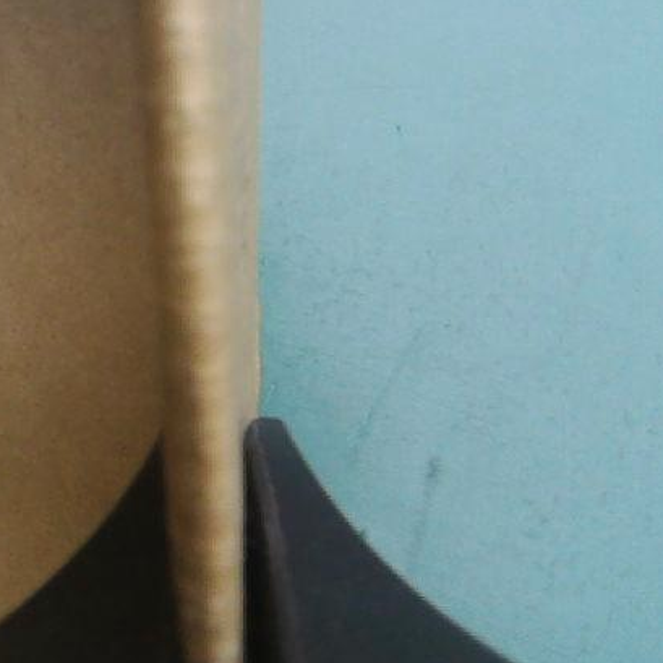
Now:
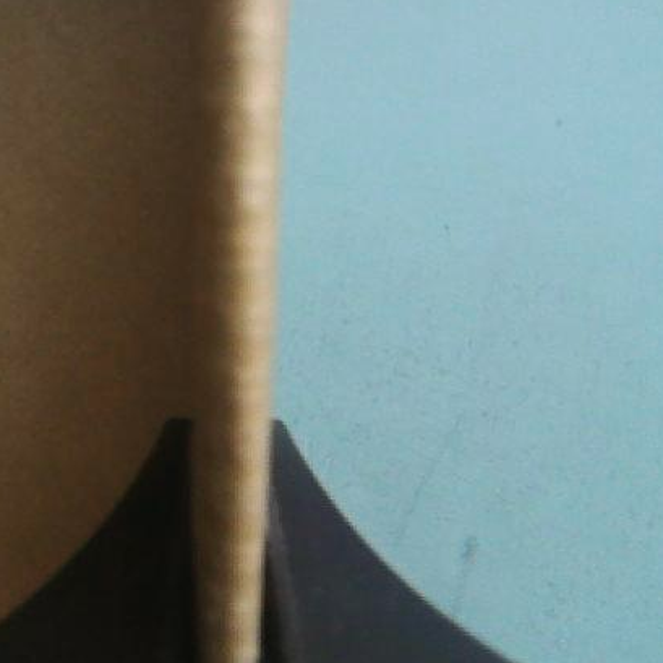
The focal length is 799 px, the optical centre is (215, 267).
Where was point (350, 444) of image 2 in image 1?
[297, 369]
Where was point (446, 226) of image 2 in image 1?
[397, 127]
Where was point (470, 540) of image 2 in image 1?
[435, 460]
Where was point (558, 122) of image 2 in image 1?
out of view
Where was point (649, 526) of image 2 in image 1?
[648, 434]
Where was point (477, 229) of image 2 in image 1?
[434, 126]
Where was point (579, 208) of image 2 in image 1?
[556, 87]
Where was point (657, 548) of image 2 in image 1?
[659, 458]
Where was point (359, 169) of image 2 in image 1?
[296, 77]
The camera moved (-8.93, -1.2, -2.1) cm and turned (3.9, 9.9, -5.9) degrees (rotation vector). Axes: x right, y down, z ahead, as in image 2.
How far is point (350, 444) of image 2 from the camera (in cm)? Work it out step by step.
In image 1: (297, 369)
Lens distortion: small
With the camera's turn undone = (297, 369) rotated by (-3.9, -9.9, 5.9) degrees = (145, 426)
Shift in x = 145 − 350 = -205 px
Pixels from centre = 145 − 215 = -70 px
Depth = (focal length × move right − pixels from centre × move ahead) ÷ shift = (799 × (-8.93) − (-70) × (-2.1)) ÷ (-205) = (-7135.07 − 147) ÷ (-205) = -7282.07 ÷ (-205) = 35.5 cm
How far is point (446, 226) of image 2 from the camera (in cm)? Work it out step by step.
In image 1: (397, 127)
Lens distortion: small
With the camera's turn undone = (397, 127) rotated by (-3.9, -9.9, 5.9) degrees = (265, 197)
Shift in x = 265 − 446 = -181 px
Pixels from centre = 265 − 215 = 50 px
Depth = (focal length × move right − pixels from centre × move ahead) ÷ shift = (799 × (-8.93) − 50 × (-2.1)) ÷ (-181) = (-7135.07 − (-105)) ÷ (-181) = -7030.07 ÷ (-181) = 38.8 cm
